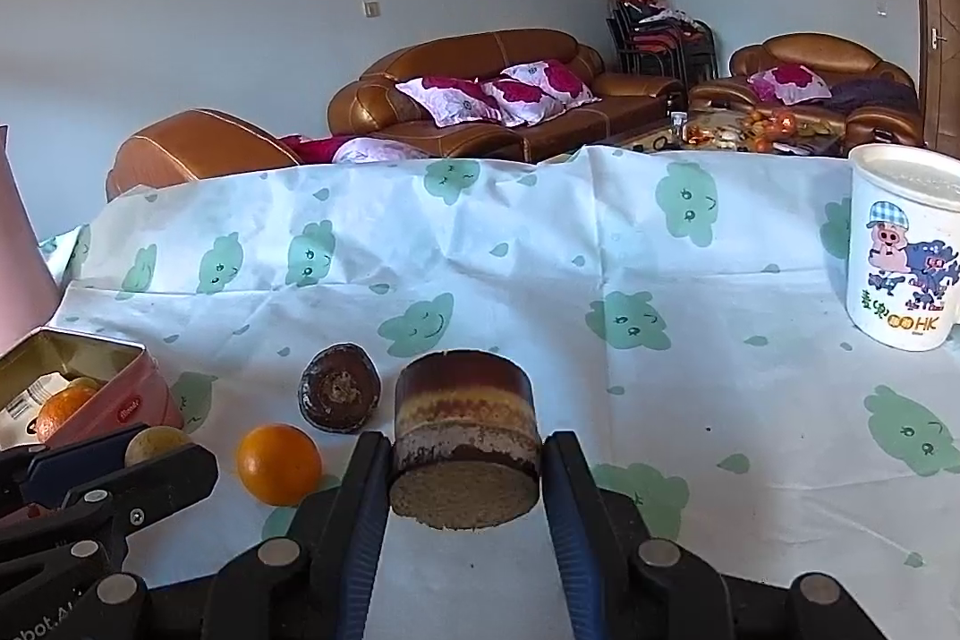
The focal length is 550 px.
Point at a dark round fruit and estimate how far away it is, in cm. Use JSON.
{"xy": [339, 390], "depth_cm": 24.8}
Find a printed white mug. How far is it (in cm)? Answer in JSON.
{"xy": [921, 209], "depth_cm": 19.6}
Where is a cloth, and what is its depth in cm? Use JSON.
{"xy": [667, 301], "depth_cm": 31.3}
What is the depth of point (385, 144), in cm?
155.3
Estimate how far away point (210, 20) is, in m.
2.11
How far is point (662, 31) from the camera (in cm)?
342.7
